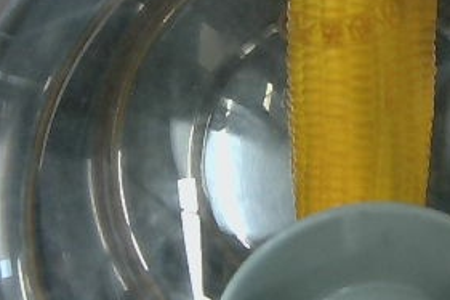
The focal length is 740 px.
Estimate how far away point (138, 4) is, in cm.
22.4
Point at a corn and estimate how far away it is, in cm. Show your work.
Pixel: (361, 32)
Edge pixels: (289, 65), (434, 65)
Size in pixels = 434 − 289 = 145 px
Actual size ≈ 4.8 cm
Depth = focal length × actual size ÷ size in pixels = 740 × 4.8 ÷ 145 = 24.5 cm
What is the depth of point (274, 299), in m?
0.149
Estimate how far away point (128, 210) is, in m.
0.259
